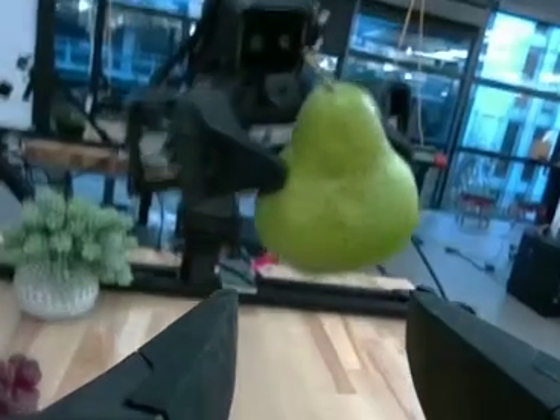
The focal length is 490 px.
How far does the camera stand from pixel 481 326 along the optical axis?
0.273ft

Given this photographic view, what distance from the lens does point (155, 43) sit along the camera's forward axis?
13.583 feet

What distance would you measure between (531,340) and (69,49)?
11.536ft

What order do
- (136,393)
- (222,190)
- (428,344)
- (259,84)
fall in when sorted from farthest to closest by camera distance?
1. (259,84)
2. (222,190)
3. (428,344)
4. (136,393)

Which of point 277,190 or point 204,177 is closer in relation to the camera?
point 277,190

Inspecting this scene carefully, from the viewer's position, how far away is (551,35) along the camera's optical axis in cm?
465.9

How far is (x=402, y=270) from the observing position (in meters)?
3.616

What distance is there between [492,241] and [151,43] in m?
3.517

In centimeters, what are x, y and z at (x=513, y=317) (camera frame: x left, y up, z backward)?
(-152.1, -69.9, -316.7)

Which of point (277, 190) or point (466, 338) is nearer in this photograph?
point (466, 338)

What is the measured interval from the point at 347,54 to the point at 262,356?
14.497ft

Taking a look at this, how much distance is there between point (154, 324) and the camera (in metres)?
0.605

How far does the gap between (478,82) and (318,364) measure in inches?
188.07

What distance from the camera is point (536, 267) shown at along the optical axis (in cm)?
337.8

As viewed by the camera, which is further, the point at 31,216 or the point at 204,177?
the point at 31,216

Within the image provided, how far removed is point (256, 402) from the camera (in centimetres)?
48.8

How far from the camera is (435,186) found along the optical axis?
5.007m

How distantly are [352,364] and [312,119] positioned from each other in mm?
445

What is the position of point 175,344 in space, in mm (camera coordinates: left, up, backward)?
(16, -21, -76)

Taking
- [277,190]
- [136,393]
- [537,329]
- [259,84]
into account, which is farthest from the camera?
[537,329]

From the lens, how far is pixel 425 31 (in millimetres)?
4620

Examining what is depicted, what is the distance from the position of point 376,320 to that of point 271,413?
302 mm

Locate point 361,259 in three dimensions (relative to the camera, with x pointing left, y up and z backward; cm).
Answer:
(-3.5, -2.2, -21.4)
